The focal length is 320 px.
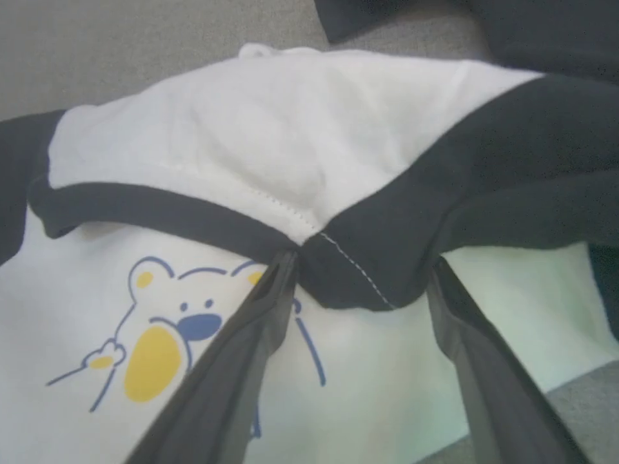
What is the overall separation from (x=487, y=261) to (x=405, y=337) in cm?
3.6

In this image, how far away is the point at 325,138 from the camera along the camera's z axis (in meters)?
0.098

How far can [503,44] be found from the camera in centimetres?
11.2

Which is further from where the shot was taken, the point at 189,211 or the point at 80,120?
the point at 80,120

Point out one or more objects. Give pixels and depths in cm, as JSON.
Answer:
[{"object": "garment", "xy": [296, 128], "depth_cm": 9.9}]

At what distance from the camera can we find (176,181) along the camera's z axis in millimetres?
113

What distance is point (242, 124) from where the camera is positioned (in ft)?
0.338

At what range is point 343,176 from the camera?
9.7cm

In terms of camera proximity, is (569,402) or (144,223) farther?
(144,223)

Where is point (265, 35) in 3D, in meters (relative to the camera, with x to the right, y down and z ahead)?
(-0.021, -0.098, 0.159)

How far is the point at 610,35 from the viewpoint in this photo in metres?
0.097

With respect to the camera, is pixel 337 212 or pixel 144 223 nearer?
pixel 337 212

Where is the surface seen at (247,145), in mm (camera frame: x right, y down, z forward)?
(-19, -27, 102)

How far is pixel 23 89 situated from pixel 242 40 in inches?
6.66

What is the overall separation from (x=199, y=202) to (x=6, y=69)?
256 mm

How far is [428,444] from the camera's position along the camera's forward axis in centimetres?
9.4

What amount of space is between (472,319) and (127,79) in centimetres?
21.0

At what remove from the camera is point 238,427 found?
0.067 m
